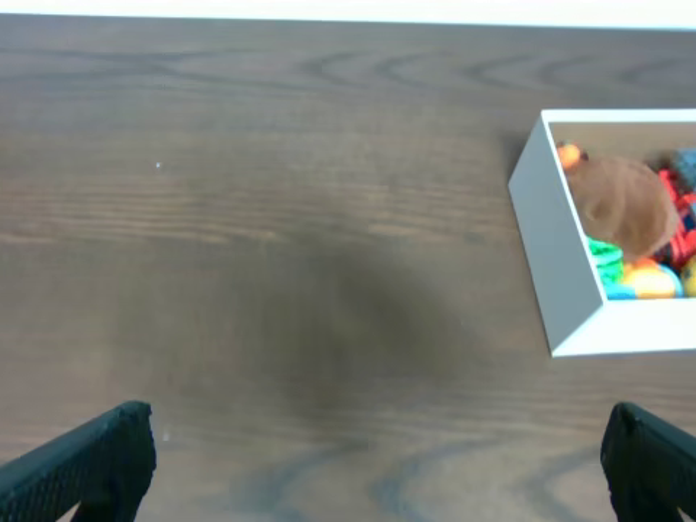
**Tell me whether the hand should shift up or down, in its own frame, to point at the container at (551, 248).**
down

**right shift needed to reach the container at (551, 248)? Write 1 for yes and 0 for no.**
1

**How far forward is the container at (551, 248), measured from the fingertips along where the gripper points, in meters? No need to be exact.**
0.29

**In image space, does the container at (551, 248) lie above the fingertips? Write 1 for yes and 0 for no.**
1

